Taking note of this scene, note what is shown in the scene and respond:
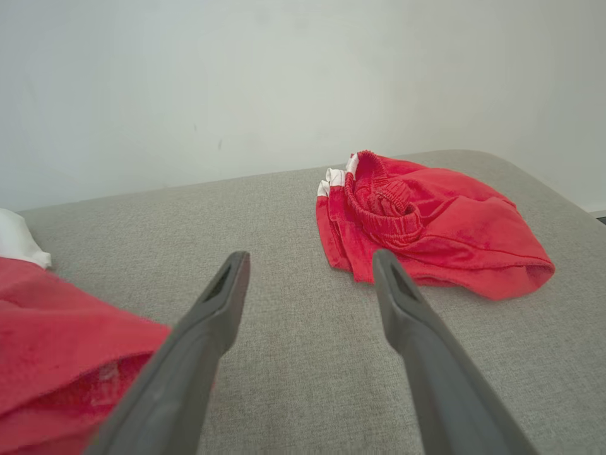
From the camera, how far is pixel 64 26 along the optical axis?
16.84 inches

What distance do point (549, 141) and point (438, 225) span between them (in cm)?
55.7

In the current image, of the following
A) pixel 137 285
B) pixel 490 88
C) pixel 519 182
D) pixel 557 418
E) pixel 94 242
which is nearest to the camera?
pixel 557 418

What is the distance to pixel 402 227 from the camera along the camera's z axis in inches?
8.62

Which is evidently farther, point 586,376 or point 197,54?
point 197,54

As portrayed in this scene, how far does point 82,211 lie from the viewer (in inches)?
14.98

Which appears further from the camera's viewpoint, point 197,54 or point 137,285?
point 197,54

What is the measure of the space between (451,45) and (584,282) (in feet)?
1.37

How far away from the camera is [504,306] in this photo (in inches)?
8.14

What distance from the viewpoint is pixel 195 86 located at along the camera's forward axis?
0.48 meters

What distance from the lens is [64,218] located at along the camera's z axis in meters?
0.37

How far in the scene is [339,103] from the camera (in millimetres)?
512

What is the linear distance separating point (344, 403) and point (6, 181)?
2.223ft

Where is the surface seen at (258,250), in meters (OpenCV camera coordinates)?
(-0.039, 0.020, 0.273)

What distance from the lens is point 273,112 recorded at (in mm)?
514

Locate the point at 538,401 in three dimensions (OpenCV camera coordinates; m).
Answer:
(0.131, 0.097, 0.160)

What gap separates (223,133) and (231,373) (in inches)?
16.90

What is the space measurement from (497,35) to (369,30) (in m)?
0.21

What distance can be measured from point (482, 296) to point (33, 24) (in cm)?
63.4

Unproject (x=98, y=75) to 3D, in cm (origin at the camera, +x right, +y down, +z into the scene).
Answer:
(-30.5, -22.7, 46.5)

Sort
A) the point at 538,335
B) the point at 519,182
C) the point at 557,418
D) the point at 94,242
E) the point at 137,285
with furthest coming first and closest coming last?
1. the point at 519,182
2. the point at 94,242
3. the point at 137,285
4. the point at 538,335
5. the point at 557,418

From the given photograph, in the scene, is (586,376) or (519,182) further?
(519,182)

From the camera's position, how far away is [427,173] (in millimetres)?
291
